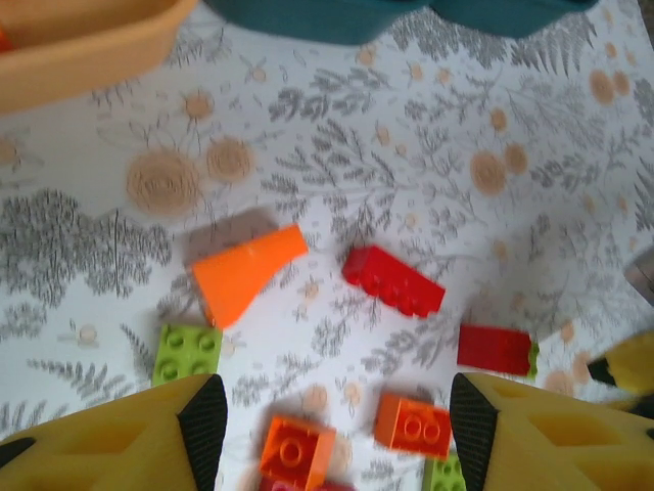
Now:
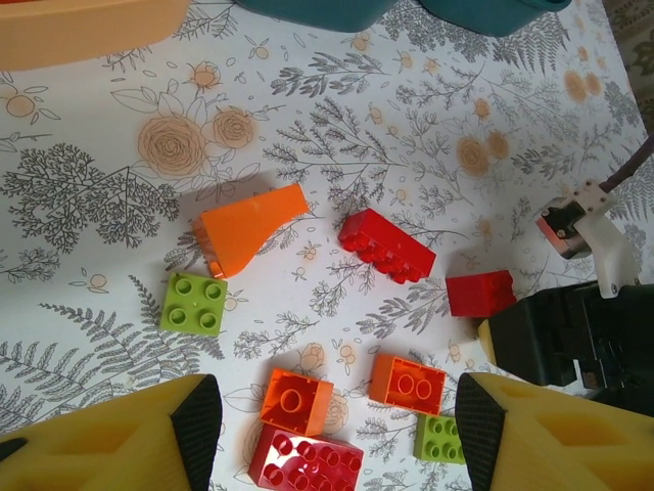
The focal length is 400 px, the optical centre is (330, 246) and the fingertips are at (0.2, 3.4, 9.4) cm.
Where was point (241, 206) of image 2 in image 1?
[236, 253]
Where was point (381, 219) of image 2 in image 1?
[386, 255]
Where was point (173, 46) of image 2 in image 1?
[162, 75]
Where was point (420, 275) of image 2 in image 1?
[429, 310]
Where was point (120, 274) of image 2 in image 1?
[110, 325]
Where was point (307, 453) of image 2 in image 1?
out of view
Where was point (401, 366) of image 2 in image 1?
[408, 407]
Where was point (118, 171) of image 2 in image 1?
[106, 215]
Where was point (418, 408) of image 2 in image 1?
[426, 451]
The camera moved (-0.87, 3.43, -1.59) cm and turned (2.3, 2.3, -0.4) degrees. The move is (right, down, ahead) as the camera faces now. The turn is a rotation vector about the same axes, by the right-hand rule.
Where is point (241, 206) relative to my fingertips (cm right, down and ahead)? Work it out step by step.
In image 1: (236, 253)
Lens distortion: small
With the camera's turn undone = (236, 253) rotated by (-2.3, -2.3, 0.4) degrees = (219, 269)
Parallax in y = 269 - 206 = 63 px
Pixels from centre = 269 - 246 = 23 px
Depth = (focal length * move down - pixels from centre * move ahead) / parallax = (400 * 3.43 - 23 * (-1.59)) / 63 = (1372 - (-36.57)) / 63 = 1408.57 / 63 = 22.4 cm
Right of the camera = (x - centre x) * depth / focal length = (241 - 330) * 22.4 / 400 = -5.0 cm
Down from the camera = (y - centre y) * depth / focal length = (206 - 246) * 22.4 / 400 = -2.2 cm
Offset = (right, down, depth) - fingertips = (-5.0, -2.2, 22.4) - (0.2, 3.4, 9.4) = (-5.2, -5.6, 13.0) cm
Between the fingers? no
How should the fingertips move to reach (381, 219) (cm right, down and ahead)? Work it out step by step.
In image 1: (386, 255)
Lens distortion: small
With the camera's turn undone = (386, 255) rotated by (-2.3, -2.3, 0.4) degrees = (370, 271)
Parallax in y = 271 - 219 = 52 px
Pixels from centre = 271 - 246 = 25 px
Depth = (focal length * move down - pixels from centre * move ahead) / parallax = (400 * 3.43 - 25 * (-1.59)) / 52 = (1372 - (-39.75)) / 52 = 1411.75 / 52 = 27.1 cm
Right of the camera = (x - centre x) * depth / focal length = (381 - 330) * 27.1 / 400 = 3.5 cm
Down from the camera = (y - centre y) * depth / focal length = (219 - 246) * 27.1 / 400 = -1.8 cm
Offset = (right, down, depth) - fingertips = (3.5, -1.8, 27.1) - (0.2, 3.4, 9.4) = (3.3, -5.2, 17.7) cm
Between the fingers? no
